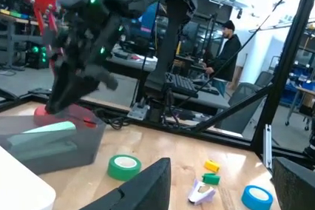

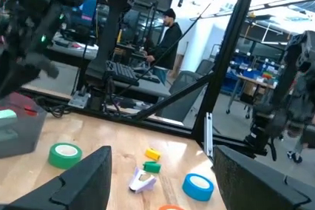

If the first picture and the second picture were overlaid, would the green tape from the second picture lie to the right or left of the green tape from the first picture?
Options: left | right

left

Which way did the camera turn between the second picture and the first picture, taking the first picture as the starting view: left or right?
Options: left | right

right

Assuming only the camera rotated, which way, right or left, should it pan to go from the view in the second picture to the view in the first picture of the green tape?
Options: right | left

left

